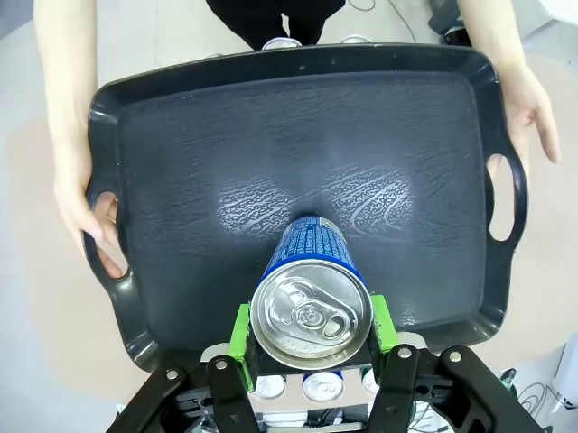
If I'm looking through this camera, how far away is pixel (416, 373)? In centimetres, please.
8.9 centimetres.
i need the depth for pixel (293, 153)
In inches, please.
10.3 inches.
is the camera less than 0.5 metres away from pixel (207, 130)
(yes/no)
Yes.
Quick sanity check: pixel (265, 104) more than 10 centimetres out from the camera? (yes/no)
Yes.
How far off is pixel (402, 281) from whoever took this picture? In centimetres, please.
27.7 centimetres.
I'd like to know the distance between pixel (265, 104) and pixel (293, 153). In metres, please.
0.048 metres.
